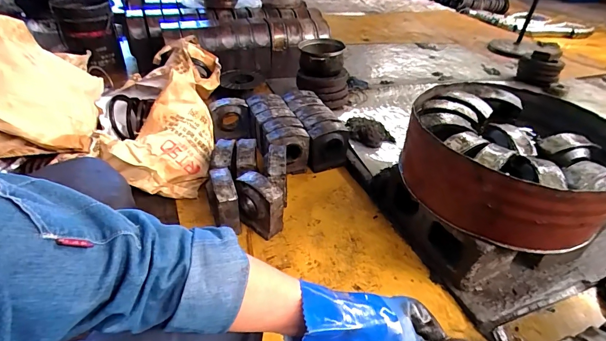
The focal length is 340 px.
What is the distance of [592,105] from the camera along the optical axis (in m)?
1.761

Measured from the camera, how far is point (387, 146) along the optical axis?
155.7 cm

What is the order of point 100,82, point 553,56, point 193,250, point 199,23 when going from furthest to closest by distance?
point 199,23 → point 553,56 → point 100,82 → point 193,250

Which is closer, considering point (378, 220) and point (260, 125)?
point (378, 220)

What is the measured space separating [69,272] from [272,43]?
96.74 inches

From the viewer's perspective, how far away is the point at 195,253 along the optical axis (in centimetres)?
34.3

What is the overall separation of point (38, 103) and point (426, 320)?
1.309m

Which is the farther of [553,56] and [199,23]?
[199,23]

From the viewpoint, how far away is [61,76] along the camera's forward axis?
1175 mm

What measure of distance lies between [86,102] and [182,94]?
332 mm

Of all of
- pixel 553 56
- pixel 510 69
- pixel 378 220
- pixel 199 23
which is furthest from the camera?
pixel 199 23

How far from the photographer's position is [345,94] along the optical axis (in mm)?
1835

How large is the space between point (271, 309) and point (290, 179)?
3.376 feet

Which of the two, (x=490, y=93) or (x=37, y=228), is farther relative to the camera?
(x=490, y=93)

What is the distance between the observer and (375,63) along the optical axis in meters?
2.627

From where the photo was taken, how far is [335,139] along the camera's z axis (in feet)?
4.483

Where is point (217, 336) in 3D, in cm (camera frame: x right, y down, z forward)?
(-9.6, 18.6, 37.8)

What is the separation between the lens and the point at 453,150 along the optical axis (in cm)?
83.3

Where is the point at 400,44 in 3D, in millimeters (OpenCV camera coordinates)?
(779, -1002, 2709)

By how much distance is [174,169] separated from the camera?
4.081ft

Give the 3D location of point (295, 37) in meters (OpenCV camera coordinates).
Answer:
(-0.054, -0.959, 2.463)

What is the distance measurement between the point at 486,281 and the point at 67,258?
1.012m

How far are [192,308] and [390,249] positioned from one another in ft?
2.778
